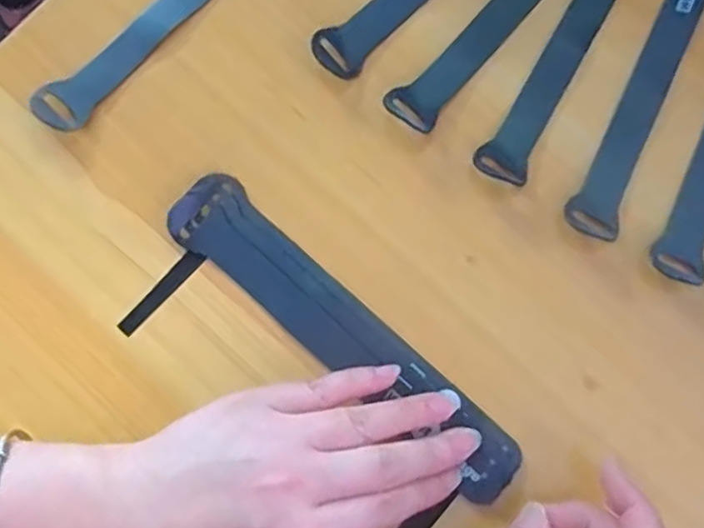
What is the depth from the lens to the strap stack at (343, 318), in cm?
31.2
